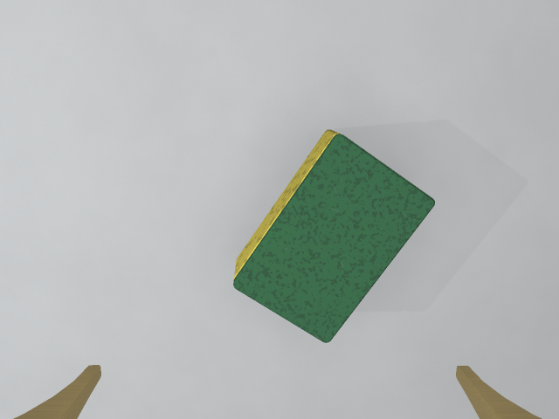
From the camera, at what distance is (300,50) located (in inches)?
9.22

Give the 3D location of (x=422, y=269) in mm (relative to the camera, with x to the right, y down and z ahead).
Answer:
(82, 34, 265)

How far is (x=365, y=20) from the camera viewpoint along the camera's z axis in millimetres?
232

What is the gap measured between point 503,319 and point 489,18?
0.168 m

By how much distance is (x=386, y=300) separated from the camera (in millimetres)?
269

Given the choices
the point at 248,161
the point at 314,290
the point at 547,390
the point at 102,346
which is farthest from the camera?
the point at 547,390

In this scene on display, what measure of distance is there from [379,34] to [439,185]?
0.086 meters

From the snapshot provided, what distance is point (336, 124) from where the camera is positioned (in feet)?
0.800

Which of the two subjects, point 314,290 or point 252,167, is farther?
point 252,167

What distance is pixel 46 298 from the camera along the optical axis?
258 millimetres

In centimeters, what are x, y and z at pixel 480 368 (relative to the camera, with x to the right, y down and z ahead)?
(12.2, 9.7, 28.3)

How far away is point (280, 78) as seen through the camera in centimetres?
23.7

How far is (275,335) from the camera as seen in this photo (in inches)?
10.65

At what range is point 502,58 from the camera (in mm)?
240

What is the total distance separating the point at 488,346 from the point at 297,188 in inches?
6.29

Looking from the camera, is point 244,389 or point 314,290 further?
point 244,389

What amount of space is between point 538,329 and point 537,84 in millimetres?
143
